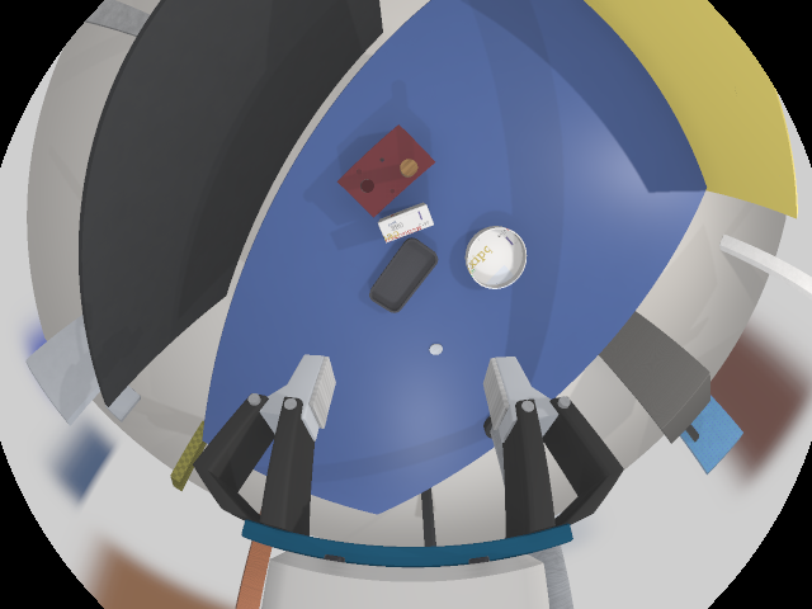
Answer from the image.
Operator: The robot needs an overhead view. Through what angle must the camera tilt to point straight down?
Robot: Around 25 degrees.
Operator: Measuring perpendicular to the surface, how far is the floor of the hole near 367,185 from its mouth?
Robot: Around 0.011 m.
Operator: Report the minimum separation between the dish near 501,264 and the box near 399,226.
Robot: Around 0.064 m.
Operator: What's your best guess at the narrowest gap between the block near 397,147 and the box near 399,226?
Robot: Around 0.008 m.
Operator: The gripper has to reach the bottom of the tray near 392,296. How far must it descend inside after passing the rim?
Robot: Around 0.008 m.
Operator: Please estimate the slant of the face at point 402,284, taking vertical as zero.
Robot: Around 90 degrees.
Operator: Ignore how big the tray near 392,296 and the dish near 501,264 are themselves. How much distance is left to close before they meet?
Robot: Around 0.041 m.
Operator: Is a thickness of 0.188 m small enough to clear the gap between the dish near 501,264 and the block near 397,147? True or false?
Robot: False.
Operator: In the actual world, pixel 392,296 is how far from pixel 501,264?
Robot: Around 0.170 m.
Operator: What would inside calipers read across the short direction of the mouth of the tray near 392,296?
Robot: Around 0.047 m.
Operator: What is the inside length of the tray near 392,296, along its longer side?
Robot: Around 0.104 m.
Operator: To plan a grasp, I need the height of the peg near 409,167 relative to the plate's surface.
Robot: Around 0.045 m.
